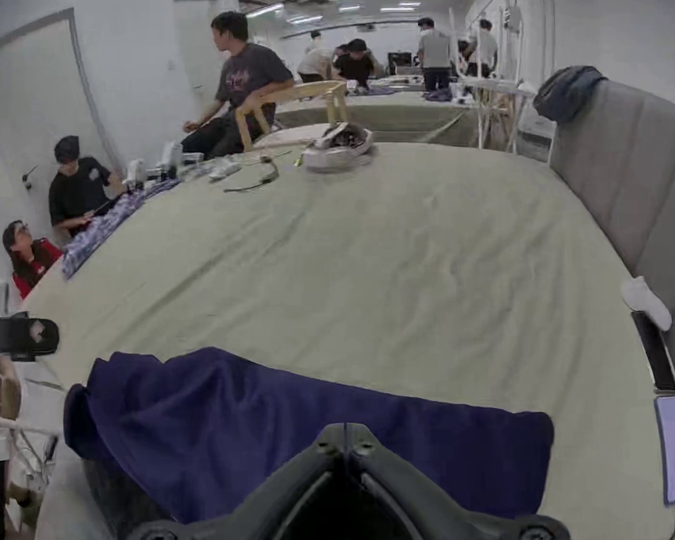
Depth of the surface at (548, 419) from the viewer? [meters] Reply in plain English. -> Measured from the camera, the surface at (548, 419) is 0.202 m away.
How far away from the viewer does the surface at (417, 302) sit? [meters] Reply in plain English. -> The z-distance from the camera to the surface at (417, 302) is 0.365 m.
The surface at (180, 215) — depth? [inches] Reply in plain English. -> The surface at (180, 215) lies at roughly 29.3 in from the camera.
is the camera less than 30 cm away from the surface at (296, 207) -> No.
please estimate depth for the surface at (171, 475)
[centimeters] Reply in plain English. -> From the viewpoint of this photo, the surface at (171, 475) is 19.5 cm away.
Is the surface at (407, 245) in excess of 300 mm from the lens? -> Yes.
